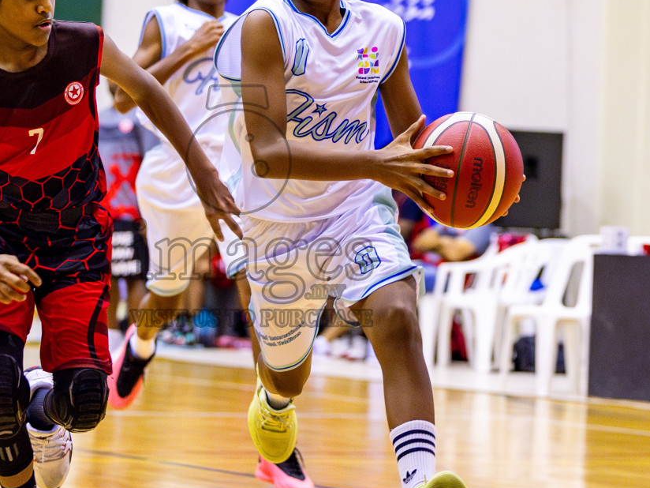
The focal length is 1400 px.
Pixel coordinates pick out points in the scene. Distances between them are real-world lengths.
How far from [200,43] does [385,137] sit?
8.56 metres

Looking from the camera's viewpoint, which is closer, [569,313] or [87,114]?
[87,114]

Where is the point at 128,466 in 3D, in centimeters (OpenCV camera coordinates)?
(-74, 83, 524)

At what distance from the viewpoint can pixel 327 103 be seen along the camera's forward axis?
3.55 m

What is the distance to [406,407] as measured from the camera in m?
3.20

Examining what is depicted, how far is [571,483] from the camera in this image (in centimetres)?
544

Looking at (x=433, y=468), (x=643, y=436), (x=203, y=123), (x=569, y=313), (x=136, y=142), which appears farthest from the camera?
(x=136, y=142)

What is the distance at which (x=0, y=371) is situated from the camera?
3.14m

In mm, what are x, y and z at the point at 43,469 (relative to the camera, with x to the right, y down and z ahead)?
(-724, 580, 3582)

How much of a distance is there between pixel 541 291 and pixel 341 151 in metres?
7.94

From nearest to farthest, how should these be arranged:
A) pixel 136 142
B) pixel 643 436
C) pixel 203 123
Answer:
pixel 203 123
pixel 643 436
pixel 136 142

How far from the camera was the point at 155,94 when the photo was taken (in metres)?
3.47

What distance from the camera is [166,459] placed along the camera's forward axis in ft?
17.9

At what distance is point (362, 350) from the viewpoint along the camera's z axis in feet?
38.0

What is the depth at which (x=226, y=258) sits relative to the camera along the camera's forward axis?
15.5 feet

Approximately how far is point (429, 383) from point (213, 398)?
4983mm

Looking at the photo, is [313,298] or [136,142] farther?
[136,142]

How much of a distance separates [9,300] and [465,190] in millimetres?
1083

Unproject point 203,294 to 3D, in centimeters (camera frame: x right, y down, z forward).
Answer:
(-107, 44, 1230)

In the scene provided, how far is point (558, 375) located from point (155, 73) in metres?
7.01

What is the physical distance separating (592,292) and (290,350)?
19.2 feet

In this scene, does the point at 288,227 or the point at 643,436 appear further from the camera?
the point at 643,436

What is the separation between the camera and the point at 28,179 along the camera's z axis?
3.32 metres
